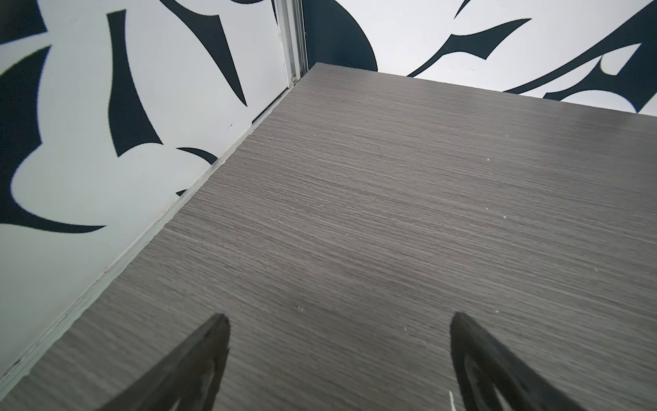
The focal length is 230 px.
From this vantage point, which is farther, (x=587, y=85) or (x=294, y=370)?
(x=587, y=85)

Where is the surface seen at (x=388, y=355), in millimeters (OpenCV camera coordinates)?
(36, 88, 141)

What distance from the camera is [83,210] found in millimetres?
203

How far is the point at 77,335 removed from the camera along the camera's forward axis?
152 mm

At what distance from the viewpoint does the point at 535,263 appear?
17.7 cm

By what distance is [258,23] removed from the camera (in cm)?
33.2

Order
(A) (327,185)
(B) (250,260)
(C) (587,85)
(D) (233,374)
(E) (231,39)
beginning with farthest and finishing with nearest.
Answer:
(C) (587,85)
(E) (231,39)
(A) (327,185)
(B) (250,260)
(D) (233,374)

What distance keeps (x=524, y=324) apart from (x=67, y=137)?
35.9cm

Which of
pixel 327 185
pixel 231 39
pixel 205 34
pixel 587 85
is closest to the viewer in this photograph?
pixel 327 185

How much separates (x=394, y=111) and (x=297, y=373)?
30.7 cm

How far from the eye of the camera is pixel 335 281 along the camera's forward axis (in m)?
0.17

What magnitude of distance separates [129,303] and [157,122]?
16.8 cm

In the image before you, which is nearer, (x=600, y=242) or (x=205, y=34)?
(x=600, y=242)

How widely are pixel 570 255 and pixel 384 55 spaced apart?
35.4cm

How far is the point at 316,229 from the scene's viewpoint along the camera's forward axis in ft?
0.66

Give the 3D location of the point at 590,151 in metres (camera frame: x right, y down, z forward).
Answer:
(0.301, -0.054, 0.264)

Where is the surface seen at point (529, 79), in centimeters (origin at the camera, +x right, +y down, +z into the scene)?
(30.3, -17.3, 34.7)

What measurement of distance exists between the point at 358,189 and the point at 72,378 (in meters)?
0.23

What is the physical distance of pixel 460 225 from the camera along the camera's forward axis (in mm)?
201

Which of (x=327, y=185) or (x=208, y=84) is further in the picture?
(x=208, y=84)

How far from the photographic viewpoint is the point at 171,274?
0.18 m

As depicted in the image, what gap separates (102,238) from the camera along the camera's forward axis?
0.22m

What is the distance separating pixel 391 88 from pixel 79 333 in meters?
0.42
